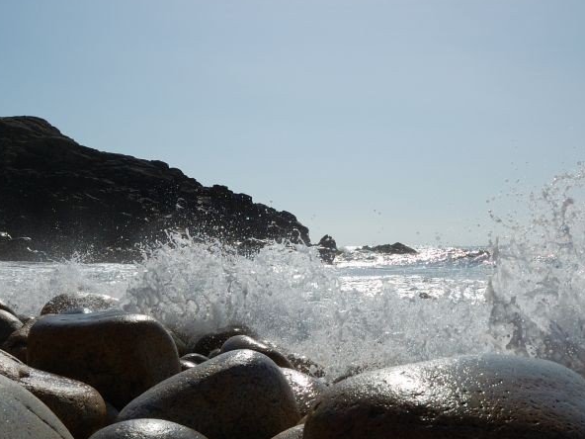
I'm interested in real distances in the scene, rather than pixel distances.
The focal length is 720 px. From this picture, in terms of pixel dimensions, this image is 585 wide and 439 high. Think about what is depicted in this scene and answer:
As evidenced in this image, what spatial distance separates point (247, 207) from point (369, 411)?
4310 cm

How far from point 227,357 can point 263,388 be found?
0.30m

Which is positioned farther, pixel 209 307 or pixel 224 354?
pixel 209 307

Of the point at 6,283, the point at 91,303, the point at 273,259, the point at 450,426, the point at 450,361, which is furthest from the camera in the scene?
the point at 6,283

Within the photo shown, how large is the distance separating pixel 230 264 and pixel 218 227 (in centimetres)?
3422

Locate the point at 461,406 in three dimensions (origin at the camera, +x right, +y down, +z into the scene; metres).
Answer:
(0.50, 0.55, 2.06)

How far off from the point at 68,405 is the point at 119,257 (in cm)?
3698

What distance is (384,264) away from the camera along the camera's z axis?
34.4m

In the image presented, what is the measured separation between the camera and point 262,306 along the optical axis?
9236mm

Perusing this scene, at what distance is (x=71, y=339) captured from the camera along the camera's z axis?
4781 mm

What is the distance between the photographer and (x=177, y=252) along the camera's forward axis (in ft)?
35.3

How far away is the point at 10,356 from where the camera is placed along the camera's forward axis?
369 centimetres

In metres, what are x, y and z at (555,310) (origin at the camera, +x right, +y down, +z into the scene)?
(2.19, 0.76, 5.78)

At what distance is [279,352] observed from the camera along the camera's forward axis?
6243 mm

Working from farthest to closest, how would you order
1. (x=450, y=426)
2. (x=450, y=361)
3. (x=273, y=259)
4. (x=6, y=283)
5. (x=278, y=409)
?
(x=6, y=283), (x=273, y=259), (x=278, y=409), (x=450, y=361), (x=450, y=426)

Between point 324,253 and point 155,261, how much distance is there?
32.0 meters

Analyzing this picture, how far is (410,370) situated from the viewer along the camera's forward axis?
232 centimetres

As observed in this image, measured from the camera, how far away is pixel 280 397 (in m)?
3.64

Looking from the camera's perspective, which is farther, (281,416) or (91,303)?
(91,303)

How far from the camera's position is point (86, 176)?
47.9 meters

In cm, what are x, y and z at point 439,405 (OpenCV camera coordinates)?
(43, 55, 208)

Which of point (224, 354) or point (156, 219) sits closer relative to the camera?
point (224, 354)

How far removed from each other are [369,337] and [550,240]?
2.39 m
